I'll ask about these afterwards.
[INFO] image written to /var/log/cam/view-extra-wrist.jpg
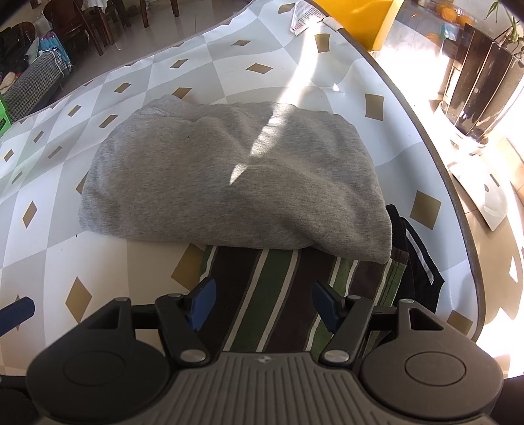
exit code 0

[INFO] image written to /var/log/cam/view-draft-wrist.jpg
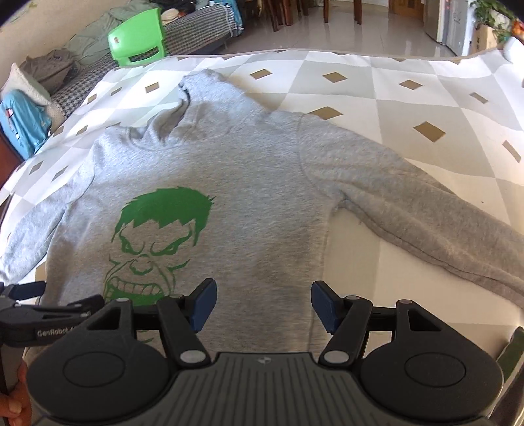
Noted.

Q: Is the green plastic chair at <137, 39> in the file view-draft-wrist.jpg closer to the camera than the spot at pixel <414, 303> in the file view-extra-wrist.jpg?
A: No
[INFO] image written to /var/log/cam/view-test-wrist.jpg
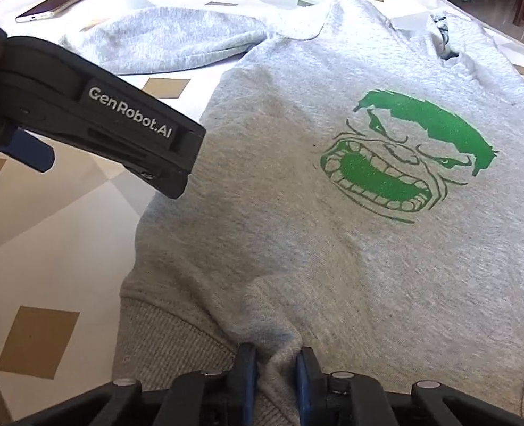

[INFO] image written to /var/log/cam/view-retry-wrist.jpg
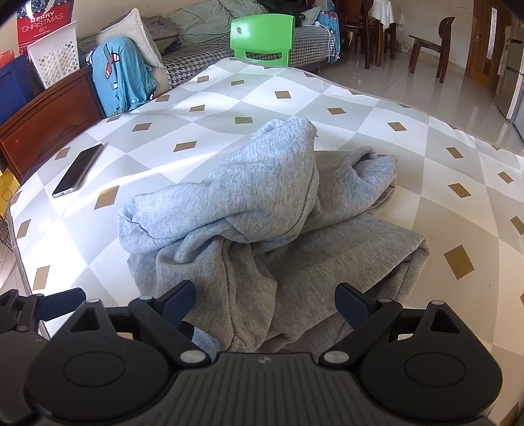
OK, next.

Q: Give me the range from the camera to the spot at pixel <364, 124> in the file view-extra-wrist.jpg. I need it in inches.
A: 15 inches
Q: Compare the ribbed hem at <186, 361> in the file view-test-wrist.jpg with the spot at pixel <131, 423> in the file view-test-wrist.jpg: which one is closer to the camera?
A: The spot at pixel <131, 423> in the file view-test-wrist.jpg
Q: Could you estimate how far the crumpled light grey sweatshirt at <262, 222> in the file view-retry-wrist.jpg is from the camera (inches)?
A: 6 inches
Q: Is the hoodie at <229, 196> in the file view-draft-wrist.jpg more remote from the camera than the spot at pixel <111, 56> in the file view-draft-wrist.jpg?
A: No
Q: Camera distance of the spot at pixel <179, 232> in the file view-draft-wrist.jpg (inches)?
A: 9 inches
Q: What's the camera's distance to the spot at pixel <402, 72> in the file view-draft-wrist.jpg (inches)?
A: 17 inches
